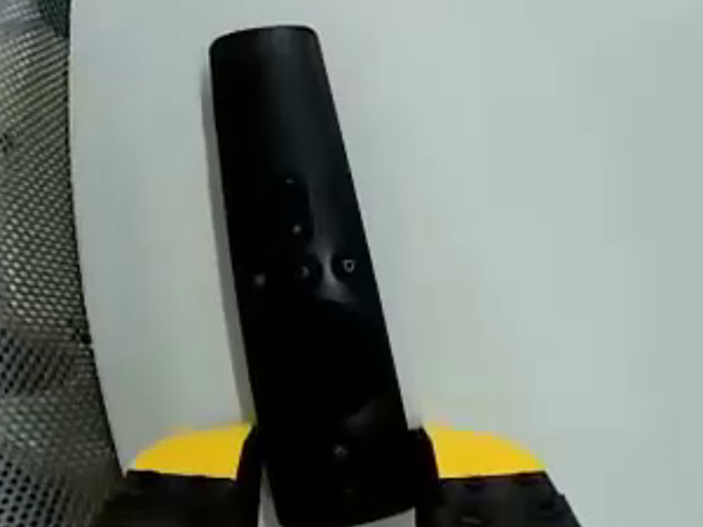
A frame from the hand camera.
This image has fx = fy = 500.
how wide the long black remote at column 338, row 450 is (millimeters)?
Approximately 36 mm.
